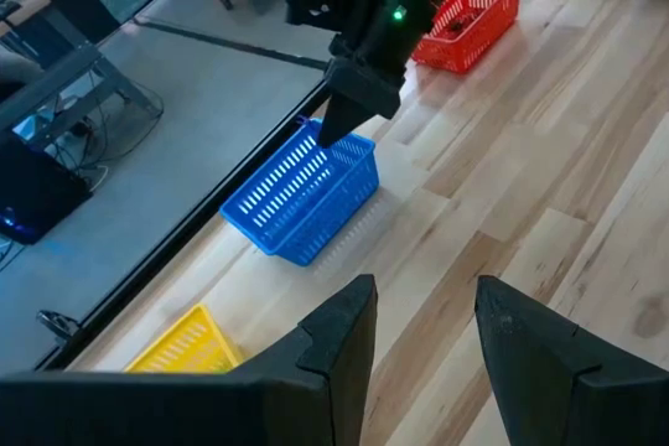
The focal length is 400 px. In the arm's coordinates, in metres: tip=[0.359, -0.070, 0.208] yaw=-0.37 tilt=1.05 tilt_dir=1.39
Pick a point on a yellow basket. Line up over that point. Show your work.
Yellow basket: pixel (191, 351)
Spot straight below the gripper: (511, 443)
Error right in the picture ~ -0.273 m
Error up in the picture ~ 0.087 m
Picture right, in the arm's axes = (cos(yaw), sin(yaw)) = (cos(-0.37), sin(-0.37)) = (0.932, -0.362)
Picture up, in the arm's axes = (-sin(yaw), cos(yaw)) = (0.362, 0.932)
Move = error right * picture right + error up * picture up = -0.273 * (0.932, -0.362) + 0.087 * (0.362, 0.932) = (-0.223, 0.180) m
Goal = tip + move = (0.359, -0.070) + (-0.223, 0.180) = (0.136, 0.110) m
Distance to move = sqrt((-0.223)**2 + 0.180**2) = 0.287 m
Lined up before the move (within 0.02 m)? 0.287 >= 0.02, so no
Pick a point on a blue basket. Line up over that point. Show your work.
Blue basket: pixel (301, 196)
Spot straight below the gripper: (511, 443)
Error right in the picture ~ -0.197 m
Error up in the picture ~ 0.276 m
Picture right, in the arm's axes = (cos(yaw), sin(yaw)) = (cos(-0.37), sin(-0.37)) = (0.932, -0.362)
Picture up, in the arm's axes = (-sin(yaw), cos(yaw)) = (0.362, 0.932)
Move = error right * picture right + error up * picture up = -0.197 * (0.932, -0.362) + 0.276 * (0.362, 0.932) = (-0.084, 0.329) m
Goal = tip + move = (0.359, -0.070) + (-0.084, 0.329) = (0.275, 0.259) m
Distance to move = sqrt((-0.084)**2 + 0.329**2) = 0.340 m
Lined up before the move (within 0.02 m)? 0.340 >= 0.02, so no
